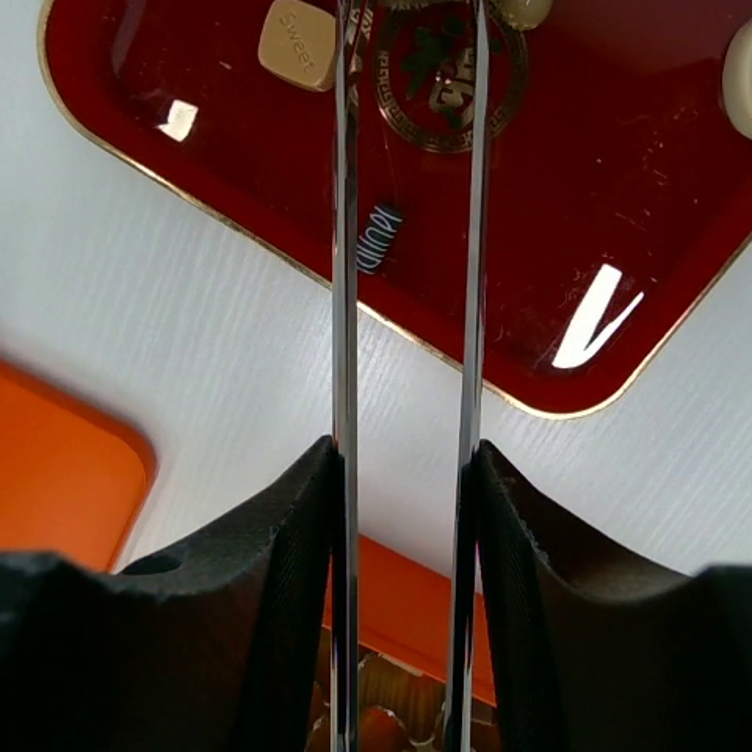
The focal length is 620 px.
Along the approach direction, how far is the red tray at [627, 187] past the fingertips, in meters? Number only. Answer: 0.116
Teleop check — nudging the hand 0.25 m forward, would it still be short of the tan square? Write 1 for yes and 0 for no. Answer: 0
